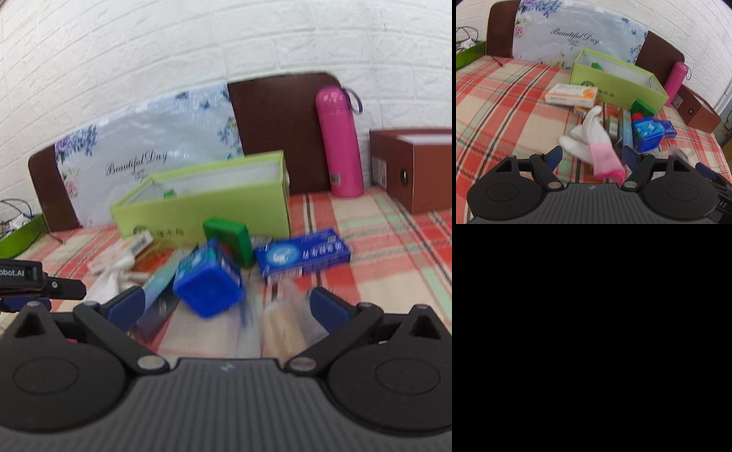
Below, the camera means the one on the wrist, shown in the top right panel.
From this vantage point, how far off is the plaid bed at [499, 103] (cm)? 23.8 centimeters.
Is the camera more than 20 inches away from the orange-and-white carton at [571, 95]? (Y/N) N.
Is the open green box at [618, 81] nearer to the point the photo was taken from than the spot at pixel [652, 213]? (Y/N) N.
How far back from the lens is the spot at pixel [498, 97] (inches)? 9.8 inches.
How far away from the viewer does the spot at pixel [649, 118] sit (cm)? 26.8 centimeters.
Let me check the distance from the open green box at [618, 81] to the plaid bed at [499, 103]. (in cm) 29.2 centimeters.
